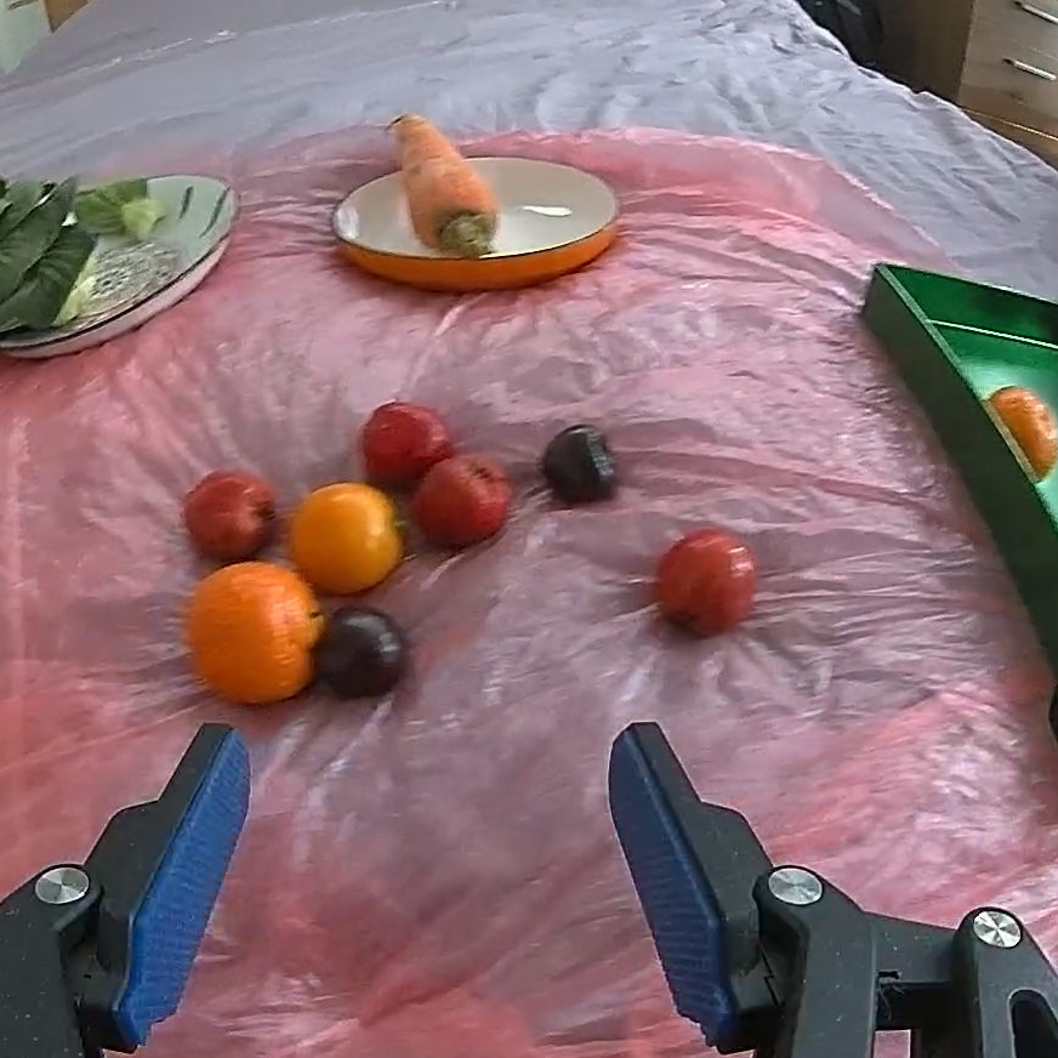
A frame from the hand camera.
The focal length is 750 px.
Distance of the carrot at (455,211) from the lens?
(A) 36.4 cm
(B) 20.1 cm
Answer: A
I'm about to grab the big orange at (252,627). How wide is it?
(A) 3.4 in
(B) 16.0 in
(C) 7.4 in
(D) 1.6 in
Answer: D
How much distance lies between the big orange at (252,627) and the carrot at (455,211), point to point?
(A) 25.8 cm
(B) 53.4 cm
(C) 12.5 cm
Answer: A
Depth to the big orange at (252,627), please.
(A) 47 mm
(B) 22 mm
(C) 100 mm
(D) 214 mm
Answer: D
